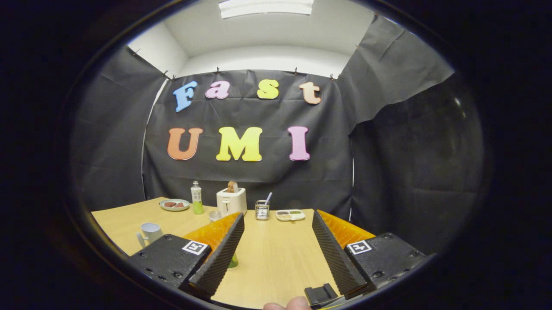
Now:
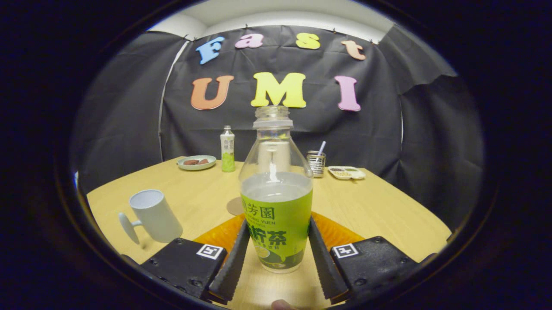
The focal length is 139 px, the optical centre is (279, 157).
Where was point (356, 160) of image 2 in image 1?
[308, 202]
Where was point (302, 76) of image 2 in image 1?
[260, 130]
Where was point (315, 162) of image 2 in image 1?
[261, 209]
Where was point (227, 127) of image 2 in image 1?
[195, 182]
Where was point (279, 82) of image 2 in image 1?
[240, 137]
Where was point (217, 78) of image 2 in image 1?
[189, 130]
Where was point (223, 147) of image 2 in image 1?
[193, 197]
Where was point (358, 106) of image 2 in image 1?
[307, 154]
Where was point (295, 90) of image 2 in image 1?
[253, 144]
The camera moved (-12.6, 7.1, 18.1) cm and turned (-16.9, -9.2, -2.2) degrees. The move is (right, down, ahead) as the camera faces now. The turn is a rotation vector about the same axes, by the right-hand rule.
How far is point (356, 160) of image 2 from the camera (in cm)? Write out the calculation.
Match in image 1: (308, 202)
Lens distortion: too large to triangulate
Depth ≈ 76.4 cm
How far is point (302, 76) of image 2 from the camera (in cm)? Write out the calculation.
Match in image 1: (260, 130)
Lens distortion: too large to triangulate
Depth ≈ 71.3 cm
